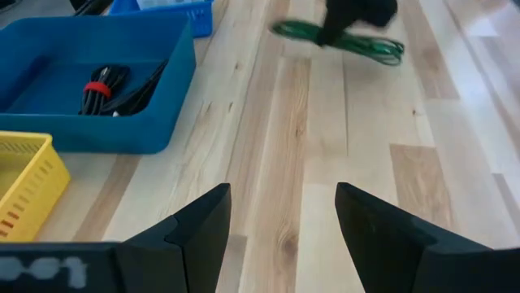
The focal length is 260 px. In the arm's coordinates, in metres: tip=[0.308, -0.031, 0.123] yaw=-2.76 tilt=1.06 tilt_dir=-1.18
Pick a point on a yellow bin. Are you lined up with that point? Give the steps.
Yellow bin: pixel (35, 176)
Spot straight below the gripper: (280, 278)
Gap right in the picture: about -0.207 m
Gap up in the picture: about 0.071 m
Picture right, in the arm's axes = (cos(yaw), sin(yaw)) = (cos(-2.76), sin(-2.76)) = (-0.928, -0.372)
Picture up, in the arm's axes = (-sin(yaw), cos(yaw)) = (0.372, -0.928)
Move = gap right * picture right + gap up * picture up = -0.207 * (-0.928, -0.372) + 0.071 * (0.372, -0.928) = (0.219, 0.011) m
New position = tip + move = (0.308, -0.031) + (0.219, 0.011) = (0.527, -0.020) m
Distance to move = sqrt(0.219^2 + 0.011^2) = 0.219 m
Lined up (within 0.02 m)? 0.219 >= 0.02, so no
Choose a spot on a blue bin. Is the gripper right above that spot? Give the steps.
Blue bin: pixel (60, 47)
Spot straight below the gripper: (280, 278)
Gap right in the picture: about -0.310 m
Gap up in the picture: about 0.307 m
Picture right, in the arm's axes = (cos(yaw), sin(yaw)) = (cos(-2.76), sin(-2.76)) = (-0.928, -0.372)
Picture up, in the arm's axes = (-sin(yaw), cos(yaw)) = (0.372, -0.928)
Move = gap right * picture right + gap up * picture up = -0.310 * (-0.928, -0.372) + 0.307 * (0.372, -0.928) = (0.402, -0.170) m
New position = tip + move = (0.308, -0.031) + (0.402, -0.170) = (0.710, -0.201) m
Distance to move = sqrt(0.402^2 + (-0.170)^2) = 0.436 m
Lined up (within 0.02 m)? 0.436 >= 0.02, so no
